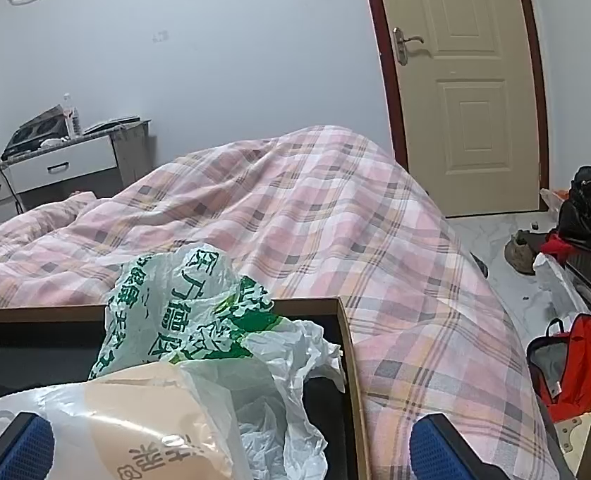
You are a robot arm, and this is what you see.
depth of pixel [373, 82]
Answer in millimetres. 2113 millimetres
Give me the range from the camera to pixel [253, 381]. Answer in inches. 7.6 inches
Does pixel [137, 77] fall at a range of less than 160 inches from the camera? yes
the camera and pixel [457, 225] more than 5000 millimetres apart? no
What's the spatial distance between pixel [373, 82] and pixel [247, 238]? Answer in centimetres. 184.0 centimetres
